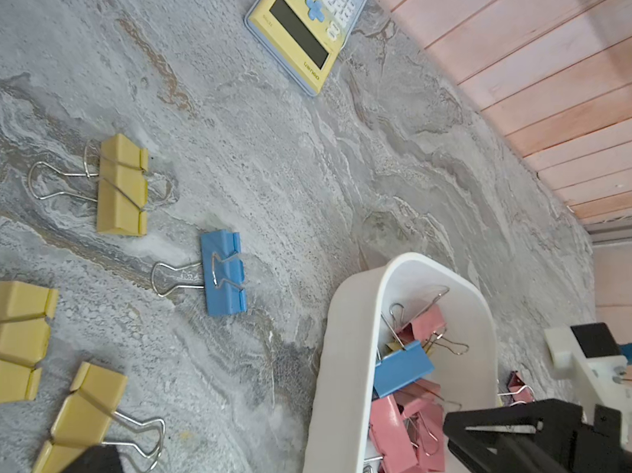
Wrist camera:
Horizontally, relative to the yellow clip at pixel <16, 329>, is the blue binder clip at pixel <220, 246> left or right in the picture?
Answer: Right
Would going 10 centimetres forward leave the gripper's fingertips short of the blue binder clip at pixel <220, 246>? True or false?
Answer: True
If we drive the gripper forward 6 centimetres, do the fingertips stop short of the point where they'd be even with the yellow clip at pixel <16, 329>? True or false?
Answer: True
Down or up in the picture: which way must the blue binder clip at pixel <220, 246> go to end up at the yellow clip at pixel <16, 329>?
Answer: Down
